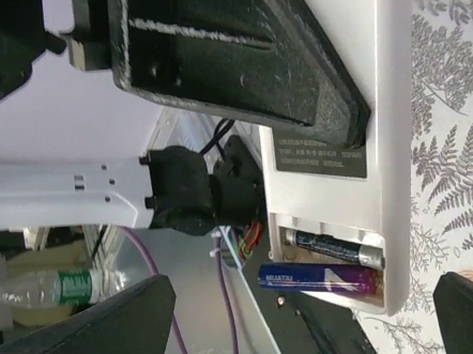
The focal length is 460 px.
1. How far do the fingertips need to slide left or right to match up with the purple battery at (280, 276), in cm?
left: 0.8
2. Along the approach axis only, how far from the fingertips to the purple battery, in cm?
1.1
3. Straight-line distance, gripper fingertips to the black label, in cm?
4.0
